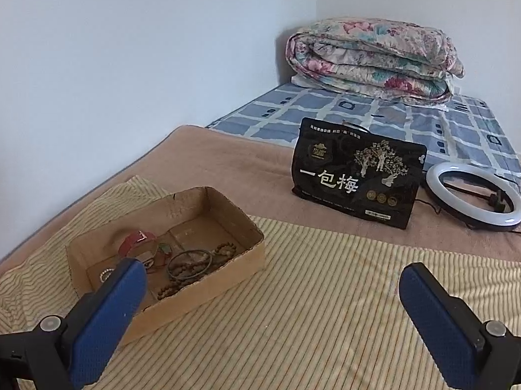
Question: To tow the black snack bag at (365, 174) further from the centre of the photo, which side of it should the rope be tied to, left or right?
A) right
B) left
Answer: A

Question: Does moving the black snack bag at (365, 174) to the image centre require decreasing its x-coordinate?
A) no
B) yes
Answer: B

